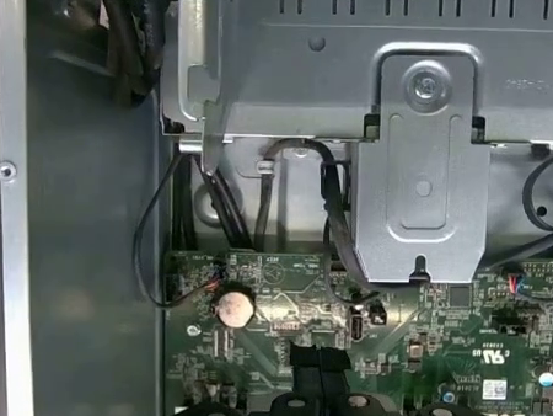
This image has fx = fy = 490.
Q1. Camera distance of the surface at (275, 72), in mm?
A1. 176mm.

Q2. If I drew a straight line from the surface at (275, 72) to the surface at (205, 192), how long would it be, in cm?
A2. 12.1cm.

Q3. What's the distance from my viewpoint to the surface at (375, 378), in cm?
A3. 27.7cm.

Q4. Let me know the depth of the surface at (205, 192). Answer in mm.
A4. 283mm.

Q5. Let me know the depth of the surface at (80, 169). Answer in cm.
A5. 15.7cm.

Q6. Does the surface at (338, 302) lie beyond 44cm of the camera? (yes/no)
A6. No.

